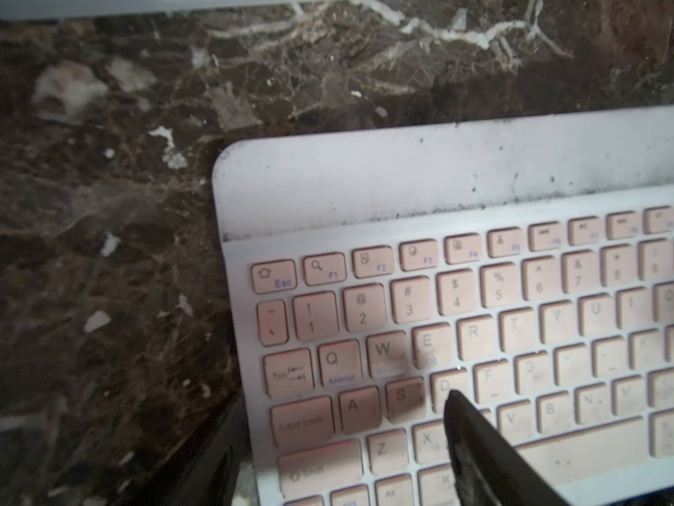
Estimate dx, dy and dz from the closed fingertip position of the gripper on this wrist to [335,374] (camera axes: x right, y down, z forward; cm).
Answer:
(-0.2, -0.9, 0.2)

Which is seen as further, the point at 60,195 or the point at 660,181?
the point at 660,181

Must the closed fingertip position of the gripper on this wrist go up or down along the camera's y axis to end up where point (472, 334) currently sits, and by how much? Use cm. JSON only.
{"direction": "up", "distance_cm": 2.0}

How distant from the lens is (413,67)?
0.363ft

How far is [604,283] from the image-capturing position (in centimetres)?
11.0

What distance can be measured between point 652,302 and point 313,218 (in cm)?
14.2

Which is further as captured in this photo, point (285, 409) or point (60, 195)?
point (285, 409)

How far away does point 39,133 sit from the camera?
0.07m

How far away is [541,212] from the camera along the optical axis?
106 millimetres

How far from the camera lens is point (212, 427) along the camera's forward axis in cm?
8.1

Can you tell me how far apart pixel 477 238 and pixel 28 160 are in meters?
0.13

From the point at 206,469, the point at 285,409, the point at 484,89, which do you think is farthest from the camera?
the point at 484,89

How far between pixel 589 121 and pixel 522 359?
0.09 metres

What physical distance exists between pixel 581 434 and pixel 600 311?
4.5cm

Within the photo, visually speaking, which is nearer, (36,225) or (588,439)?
(36,225)

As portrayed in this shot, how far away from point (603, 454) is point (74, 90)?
8.25 inches

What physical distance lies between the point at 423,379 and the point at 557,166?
9.2 cm

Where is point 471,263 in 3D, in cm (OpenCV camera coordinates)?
(4.9, 0.3, 10.3)

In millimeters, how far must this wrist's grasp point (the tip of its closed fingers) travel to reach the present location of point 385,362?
20

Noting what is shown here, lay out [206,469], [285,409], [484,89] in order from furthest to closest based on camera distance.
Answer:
1. [484,89]
2. [285,409]
3. [206,469]

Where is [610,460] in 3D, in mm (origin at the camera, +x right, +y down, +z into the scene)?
(107, 76, 111)

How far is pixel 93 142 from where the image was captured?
77 millimetres

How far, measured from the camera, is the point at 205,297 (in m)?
0.09

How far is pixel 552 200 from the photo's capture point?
0.11m

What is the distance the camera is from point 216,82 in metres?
0.09

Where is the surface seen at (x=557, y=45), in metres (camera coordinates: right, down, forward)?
(0.100, -0.088, 0.124)

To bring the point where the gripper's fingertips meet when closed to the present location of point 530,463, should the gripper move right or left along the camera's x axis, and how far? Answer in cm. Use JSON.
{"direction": "right", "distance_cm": 6.9}
